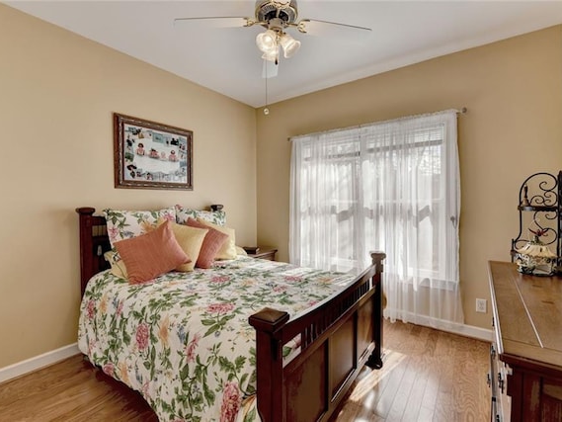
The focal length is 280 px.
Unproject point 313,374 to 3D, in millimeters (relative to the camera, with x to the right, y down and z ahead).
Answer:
(159, 799, 1365)

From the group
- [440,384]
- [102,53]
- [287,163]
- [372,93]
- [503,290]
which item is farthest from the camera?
[287,163]

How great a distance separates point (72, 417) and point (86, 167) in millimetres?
1851

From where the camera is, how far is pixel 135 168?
109 inches

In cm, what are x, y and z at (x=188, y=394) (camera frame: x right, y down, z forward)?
(-44, 87, 132)

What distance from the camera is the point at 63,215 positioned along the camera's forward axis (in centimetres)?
230

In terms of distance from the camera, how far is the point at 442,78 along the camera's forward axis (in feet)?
8.88

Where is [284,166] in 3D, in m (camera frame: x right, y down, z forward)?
(0.05, -0.62, 3.86)

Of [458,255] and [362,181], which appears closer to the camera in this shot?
[458,255]

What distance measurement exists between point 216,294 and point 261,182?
8.33 feet

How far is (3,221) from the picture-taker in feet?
6.56

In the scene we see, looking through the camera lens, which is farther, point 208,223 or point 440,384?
point 208,223

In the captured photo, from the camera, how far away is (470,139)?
2.57 m

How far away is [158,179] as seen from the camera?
9.64ft

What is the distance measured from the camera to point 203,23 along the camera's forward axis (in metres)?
1.81

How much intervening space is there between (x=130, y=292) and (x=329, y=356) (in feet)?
4.47

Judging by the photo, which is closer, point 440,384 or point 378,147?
point 440,384

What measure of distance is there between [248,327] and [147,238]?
1.36 metres

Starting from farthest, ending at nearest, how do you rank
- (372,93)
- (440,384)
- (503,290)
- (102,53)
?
(372,93)
(102,53)
(440,384)
(503,290)

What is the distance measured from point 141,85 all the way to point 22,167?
4.30ft

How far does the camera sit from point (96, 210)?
248 cm

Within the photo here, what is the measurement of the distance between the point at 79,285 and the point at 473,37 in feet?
13.3

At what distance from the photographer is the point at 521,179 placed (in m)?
2.37
